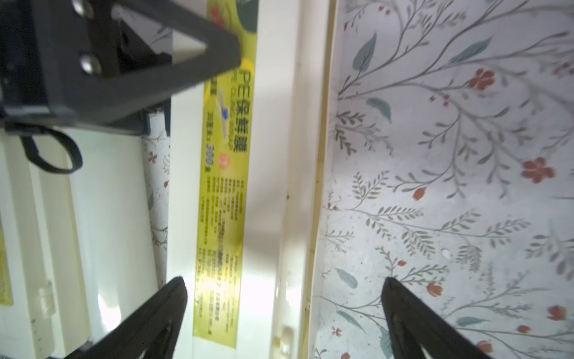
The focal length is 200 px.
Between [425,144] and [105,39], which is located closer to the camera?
[105,39]

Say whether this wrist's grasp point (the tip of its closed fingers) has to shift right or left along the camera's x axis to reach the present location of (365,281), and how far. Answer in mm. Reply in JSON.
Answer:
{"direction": "right", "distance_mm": 77}

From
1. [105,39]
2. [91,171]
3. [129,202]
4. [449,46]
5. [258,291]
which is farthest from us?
[129,202]

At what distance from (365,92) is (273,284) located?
16.3 cm

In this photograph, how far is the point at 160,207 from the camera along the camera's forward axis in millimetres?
254

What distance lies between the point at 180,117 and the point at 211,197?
5.1 centimetres

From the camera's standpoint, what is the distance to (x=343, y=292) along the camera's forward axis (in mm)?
198

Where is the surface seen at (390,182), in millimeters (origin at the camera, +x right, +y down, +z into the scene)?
(95, 5, 179)

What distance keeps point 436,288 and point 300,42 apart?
0.21 m

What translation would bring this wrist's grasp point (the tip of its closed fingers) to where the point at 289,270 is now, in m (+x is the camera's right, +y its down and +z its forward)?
(0.002, 0.005, 0.031)

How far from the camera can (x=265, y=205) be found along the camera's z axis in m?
0.12

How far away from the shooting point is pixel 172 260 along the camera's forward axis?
135mm

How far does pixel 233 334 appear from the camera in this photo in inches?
5.00

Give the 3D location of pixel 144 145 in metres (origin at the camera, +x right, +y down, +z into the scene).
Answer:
(-0.176, -0.035, 0.253)

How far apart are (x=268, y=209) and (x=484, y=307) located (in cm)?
20.1

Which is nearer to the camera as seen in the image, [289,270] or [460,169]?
[289,270]

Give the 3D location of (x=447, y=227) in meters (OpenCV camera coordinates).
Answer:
(0.138, 0.041, 0.170)

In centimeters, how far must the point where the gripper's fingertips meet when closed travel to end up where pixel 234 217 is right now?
4.9

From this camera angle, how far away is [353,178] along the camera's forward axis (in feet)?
0.62

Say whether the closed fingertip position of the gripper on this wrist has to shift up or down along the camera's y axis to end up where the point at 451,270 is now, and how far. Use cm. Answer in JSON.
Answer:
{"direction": "down", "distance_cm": 2.5}

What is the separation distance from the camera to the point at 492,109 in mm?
156

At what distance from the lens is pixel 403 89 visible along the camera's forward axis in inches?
6.74

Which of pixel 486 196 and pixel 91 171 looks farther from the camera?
pixel 91 171

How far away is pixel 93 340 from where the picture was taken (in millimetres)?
214

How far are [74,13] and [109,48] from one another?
0.01 meters

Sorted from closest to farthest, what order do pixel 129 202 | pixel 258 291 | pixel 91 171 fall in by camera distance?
pixel 258 291 → pixel 91 171 → pixel 129 202

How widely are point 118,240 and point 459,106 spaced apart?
0.35m
